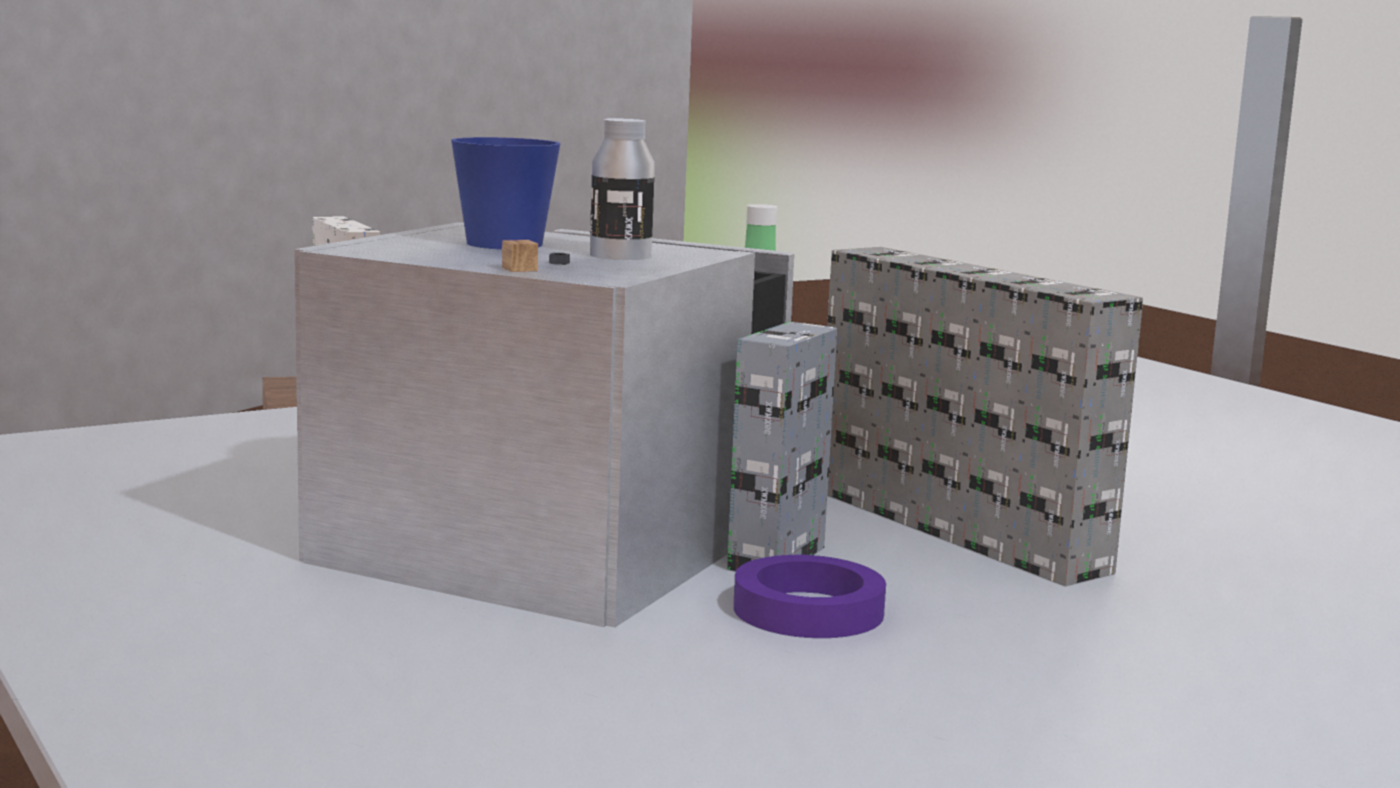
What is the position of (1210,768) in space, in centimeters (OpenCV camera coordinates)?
(29.2, 21.4, 94.3)

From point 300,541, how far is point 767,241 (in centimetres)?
58.3

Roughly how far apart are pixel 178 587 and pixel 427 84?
3.956 m

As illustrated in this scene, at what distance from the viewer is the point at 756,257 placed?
54.74 inches

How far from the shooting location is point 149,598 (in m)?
1.142

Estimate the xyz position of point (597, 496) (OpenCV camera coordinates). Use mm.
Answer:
(-69, 69, 1105)

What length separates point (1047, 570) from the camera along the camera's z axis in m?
1.255

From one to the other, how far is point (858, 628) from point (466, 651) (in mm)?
266

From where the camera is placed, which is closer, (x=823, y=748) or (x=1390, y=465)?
(x=823, y=748)

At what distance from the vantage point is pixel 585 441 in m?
1.101

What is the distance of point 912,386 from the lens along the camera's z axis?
4.444 ft

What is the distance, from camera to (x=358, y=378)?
3.849ft

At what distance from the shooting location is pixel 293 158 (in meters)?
4.482

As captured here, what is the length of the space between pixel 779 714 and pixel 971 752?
117 mm

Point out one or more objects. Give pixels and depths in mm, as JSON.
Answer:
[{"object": "block", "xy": [520, 256], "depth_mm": 1119}, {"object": "box", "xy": [781, 442], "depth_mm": 1208}]

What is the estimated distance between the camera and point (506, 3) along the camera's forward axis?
5244 mm

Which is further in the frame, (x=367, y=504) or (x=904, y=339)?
(x=904, y=339)

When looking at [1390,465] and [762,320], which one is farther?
[1390,465]
